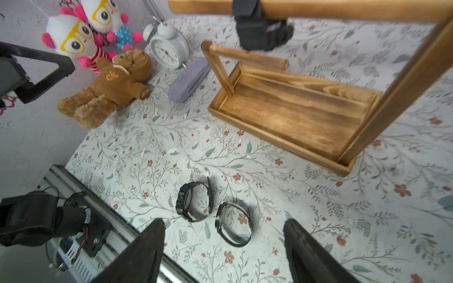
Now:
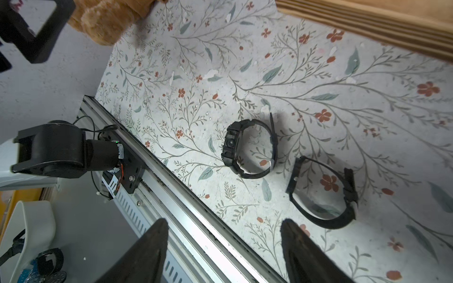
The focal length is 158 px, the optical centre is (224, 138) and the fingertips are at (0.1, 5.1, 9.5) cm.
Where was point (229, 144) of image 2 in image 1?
[180, 198]
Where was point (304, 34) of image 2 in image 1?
[226, 130]
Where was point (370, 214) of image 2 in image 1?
[262, 235]
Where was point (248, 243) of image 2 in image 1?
[195, 277]
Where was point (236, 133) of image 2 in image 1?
[185, 191]
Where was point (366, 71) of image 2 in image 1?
[254, 152]
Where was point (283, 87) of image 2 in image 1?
[216, 160]
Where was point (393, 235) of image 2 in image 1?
[273, 246]
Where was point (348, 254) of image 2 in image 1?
[254, 265]
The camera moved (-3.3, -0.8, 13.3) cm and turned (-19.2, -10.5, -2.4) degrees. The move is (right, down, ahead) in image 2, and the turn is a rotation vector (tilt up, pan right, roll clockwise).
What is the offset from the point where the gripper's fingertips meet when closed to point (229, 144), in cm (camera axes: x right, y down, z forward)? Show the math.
Same point in image 1: (180, 198)
Lens distortion: small
With the camera's turn undone = (180, 198) rotated by (19.2, 10.5, 2.4) degrees = (211, 140)
Disparity in x = 211 - 229 = -18 px
Pixels from centre = 211 - 224 = -13 px
Depth = (focal length * move right - pixels from centre * move ahead) / disparity = (158 * (-3.3) - (-13) * 13.3) / (-18) = (-521.4 - (-172.9)) / (-18) = -348.5 / (-18) = 19.4 cm
Right of the camera ≈ 0.5 cm
Down from the camera ≈ 0.6 cm
From the fingertips = (right, down, depth) - fingertips = (0.5, 0.6, 19.4) - (0.1, 5.1, 9.5) = (0.4, -4.5, 9.9) cm
Is that point where the fingertips would close? no
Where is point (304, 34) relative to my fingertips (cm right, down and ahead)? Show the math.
Same point in image 1: (226, 130)
Lens distortion: small
With the camera's turn undone = (226, 130) rotated by (19.2, 10.5, 2.4) degrees = (259, 74)
Disparity in x = 259 - 304 = -45 px
Pixels from centre = 259 - 224 = 35 px
Depth = (focal length * move right - pixels from centre * move ahead) / disparity = (158 * (-3.3) - 35 * 13.3) / (-45) = (-521.4 - 465.5) / (-45) = -986.9 / (-45) = 21.9 cm
Right of the camera ≈ 11.0 cm
Down from the camera ≈ -13.5 cm
From the fingertips = (right, down, depth) - fingertips = (11.0, -13.5, 21.9) - (0.1, 5.1, 9.5) = (10.9, -18.6, 12.4) cm
Is that point where the fingertips would close? no
